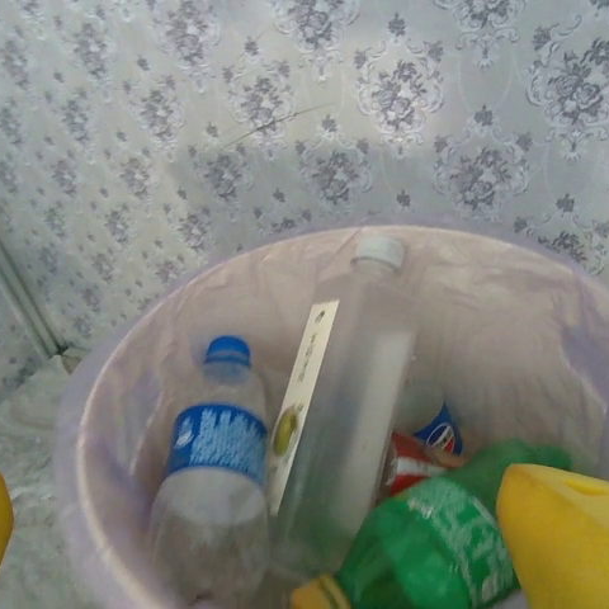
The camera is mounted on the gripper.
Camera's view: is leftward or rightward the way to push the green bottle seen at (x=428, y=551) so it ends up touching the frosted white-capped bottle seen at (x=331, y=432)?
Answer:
Leftward
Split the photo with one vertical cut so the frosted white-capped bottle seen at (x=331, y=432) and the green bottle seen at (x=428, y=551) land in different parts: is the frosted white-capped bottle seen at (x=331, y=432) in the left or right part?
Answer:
Left
